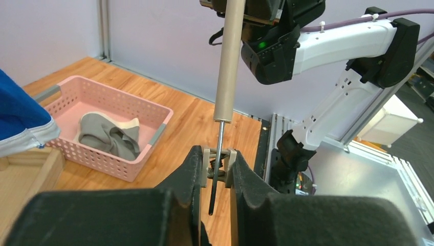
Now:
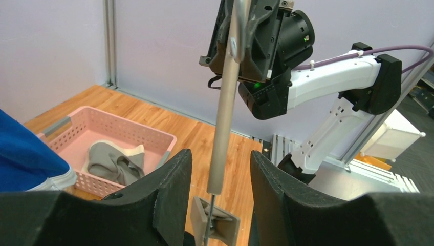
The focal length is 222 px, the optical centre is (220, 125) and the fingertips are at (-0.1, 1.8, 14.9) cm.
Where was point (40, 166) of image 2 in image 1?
[15, 112]
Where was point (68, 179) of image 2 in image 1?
[50, 131]
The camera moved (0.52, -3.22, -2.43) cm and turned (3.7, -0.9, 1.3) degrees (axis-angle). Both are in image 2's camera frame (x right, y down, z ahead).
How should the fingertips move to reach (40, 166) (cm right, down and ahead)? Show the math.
Same point in image 1: (15, 112)
Lens distortion: small
Without the rotation = (15, 112) rotated by (-3.7, 0.9, -1.3) degrees = (21, 131)
Shift in y = 131 - 166 = -35 px
Pixels from centre = 131 - 125 = 6 px
Depth = (focal length * move down - pixels from centre * move ahead) / shift = (222 * (-3.22) - 6 * (-2.43)) / (-35) = (-714.84 - (-14.58)) / (-35) = -700.26 / (-35) = 20.0 cm
Right of the camera: about -16.5 cm
Down from the camera: about 3.8 cm
Offset = (right, down, depth) - fingertips = (-16.5, 3.8, 20.0) - (-0.1, 1.8, 14.9) = (-16.4, 2.0, 5.1) cm
Between the fingers? no
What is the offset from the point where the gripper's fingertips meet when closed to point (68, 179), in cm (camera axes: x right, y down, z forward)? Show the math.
Same point in image 1: (50, 131)
Lens distortion: small
Without the rotation = (50, 131) rotated by (-3.7, 0.9, -1.3) degrees = (55, 149)
Shift in y = 149 - 179 = -30 px
Pixels from centre = 149 - 125 = 24 px
Depth = (focal length * move down - pixels from centre * move ahead) / shift = (222 * (-3.22) - 24 * (-2.43)) / (-30) = (-714.84 - (-58.32)) / (-30) = -656.52 / (-30) = 21.9 cm
Right of the camera: about -15.3 cm
Down from the camera: about 5.4 cm
Offset = (right, down, depth) - fingertips = (-15.3, 5.4, 21.9) - (-0.1, 1.8, 14.9) = (-15.2, 3.6, 7.0) cm
Between the fingers? no
